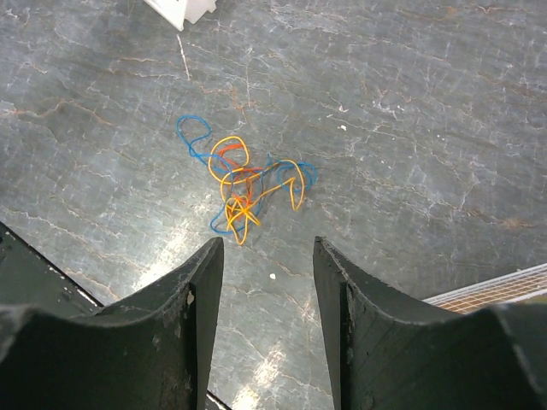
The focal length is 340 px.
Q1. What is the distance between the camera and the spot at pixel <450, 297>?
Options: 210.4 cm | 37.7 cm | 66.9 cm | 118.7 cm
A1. 37.7 cm

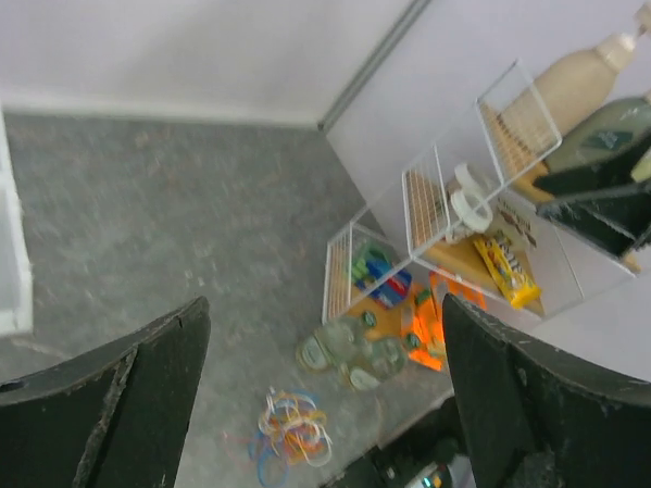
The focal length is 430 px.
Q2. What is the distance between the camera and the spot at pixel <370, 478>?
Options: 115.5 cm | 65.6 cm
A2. 65.6 cm

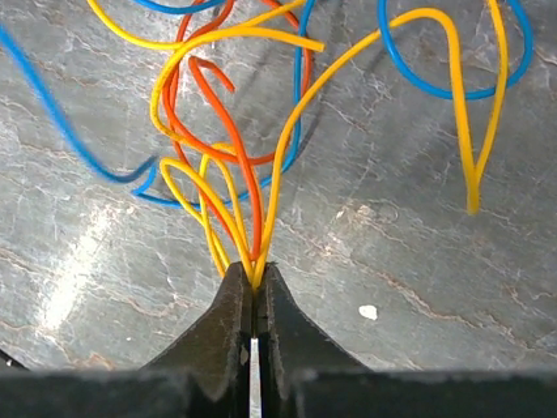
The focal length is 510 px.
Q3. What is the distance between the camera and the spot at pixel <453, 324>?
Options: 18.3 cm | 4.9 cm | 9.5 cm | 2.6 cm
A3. 18.3 cm

